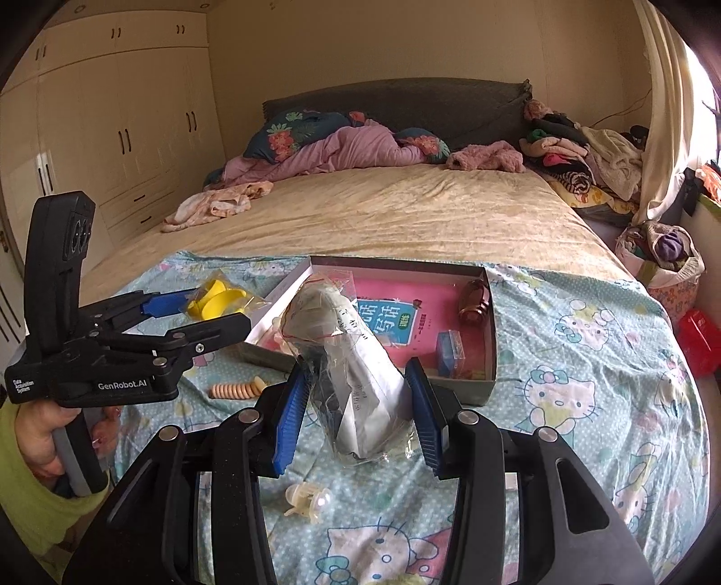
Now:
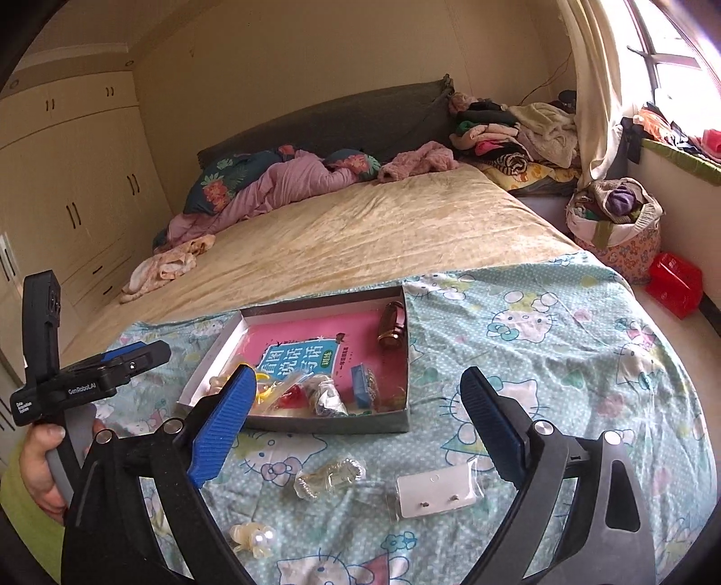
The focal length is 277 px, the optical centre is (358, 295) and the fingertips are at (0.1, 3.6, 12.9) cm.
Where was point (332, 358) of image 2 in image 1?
[410, 322]
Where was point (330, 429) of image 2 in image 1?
[409, 392]
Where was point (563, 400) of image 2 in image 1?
[613, 405]
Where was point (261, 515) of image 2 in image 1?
[316, 476]
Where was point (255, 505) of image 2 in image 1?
[312, 463]
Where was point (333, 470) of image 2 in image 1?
[412, 434]
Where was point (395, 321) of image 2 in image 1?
[481, 297]
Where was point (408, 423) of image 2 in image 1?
[488, 397]
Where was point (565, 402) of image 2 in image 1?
[614, 407]
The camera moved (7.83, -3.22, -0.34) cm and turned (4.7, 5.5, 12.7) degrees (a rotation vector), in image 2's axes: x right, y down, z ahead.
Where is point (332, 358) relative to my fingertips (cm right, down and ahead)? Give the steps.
In image 1: (410, 322)
Lens distortion: small
Without the rotation = (410, 322) rotated by (-4.7, -5.5, -12.7) degrees = (391, 335)
Disparity in x = 391 - 332 = 59 px
Pixels from centre = 391 - 358 = 33 px
Depth = (focal length * move right - pixels from centre * move ahead) / disparity = (277 * 7.83 - 33 * (-0.34)) / 59 = (2168.91 - (-11.22)) / 59 = 2180.13 / 59 = 37.0 cm
Right of the camera ≈ -3.4 cm
Down from the camera ≈ 8.6 cm
From the fingertips = (right, down, depth) - fingertips = (-3.4, 8.6, 37.0) - (0.1, 3.6, 12.9) = (-3.5, 5.0, 24.1) cm
Between the fingers? no
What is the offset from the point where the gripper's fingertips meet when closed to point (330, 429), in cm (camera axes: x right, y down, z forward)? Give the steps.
In image 1: (409, 392)
Lens distortion: too large to triangulate
Estimated depth ≈ 26.2 cm
Right of the camera ≈ -2.9 cm
Down from the camera ≈ 14.0 cm
From the fingertips = (right, down, depth) - fingertips = (-2.9, 14.0, 26.2) - (0.1, 3.6, 12.9) = (-3.0, 10.4, 13.3) cm
Between the fingers? no
